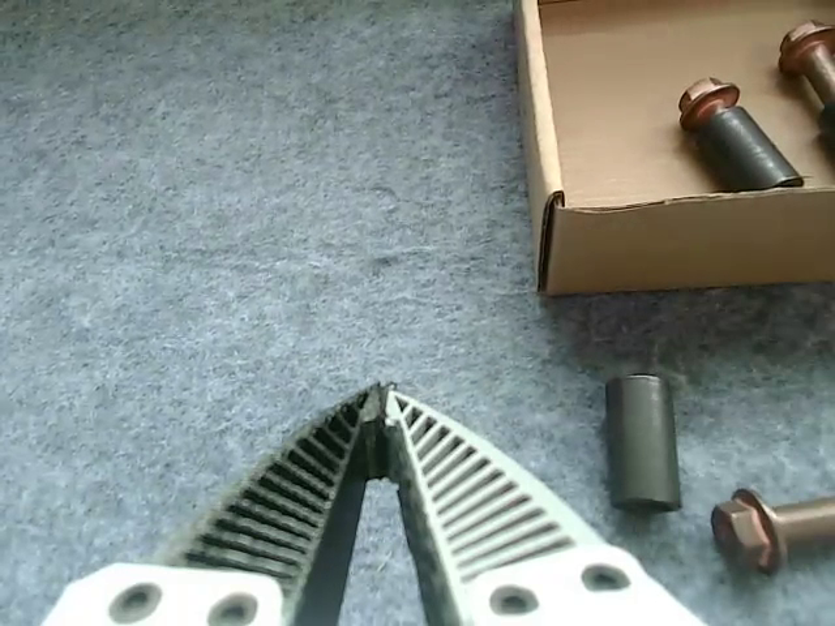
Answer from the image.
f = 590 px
**Question:** Estimate the physical length of the loose sleeve at (642, 442) from the picture.
(A) 0.008 m (B) 0.017 m (C) 0.004 m (D) 0.035 m
**Answer:** D

